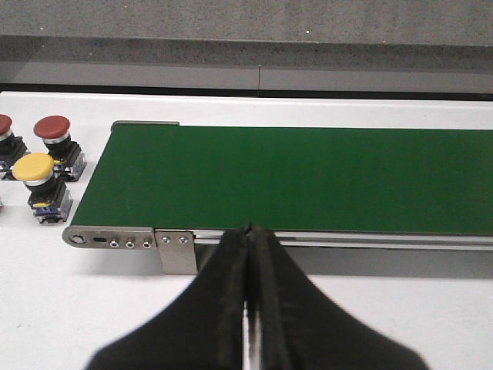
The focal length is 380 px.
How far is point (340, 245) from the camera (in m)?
0.342
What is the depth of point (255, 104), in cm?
59.0
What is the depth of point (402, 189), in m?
0.368
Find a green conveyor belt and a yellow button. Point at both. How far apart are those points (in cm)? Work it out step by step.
Green conveyor belt: pixel (380, 180), depth ≈ 37.7 cm
Yellow button: pixel (33, 167), depth ≈ 37.8 cm
Gap across the image ≈ 34.5 cm
Depth gap = 37.8 - 37.7 = 0.1 cm
Distance = √(gap across the image² + depth gap²) = √(34.5² + 0.1²) = 34.5 cm
